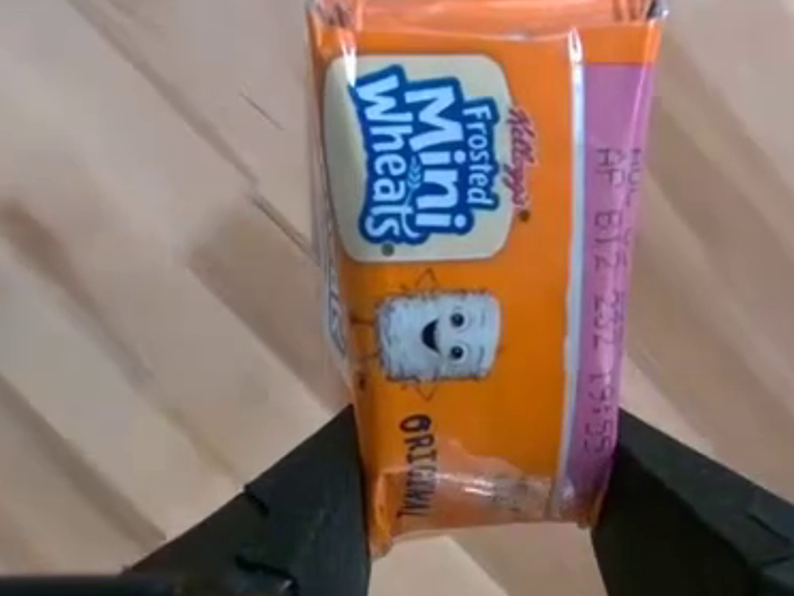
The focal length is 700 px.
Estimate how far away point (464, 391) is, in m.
0.083
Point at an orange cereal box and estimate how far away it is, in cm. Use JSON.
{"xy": [483, 88], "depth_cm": 7.5}
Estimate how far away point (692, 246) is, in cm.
25.5
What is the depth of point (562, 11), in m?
0.077
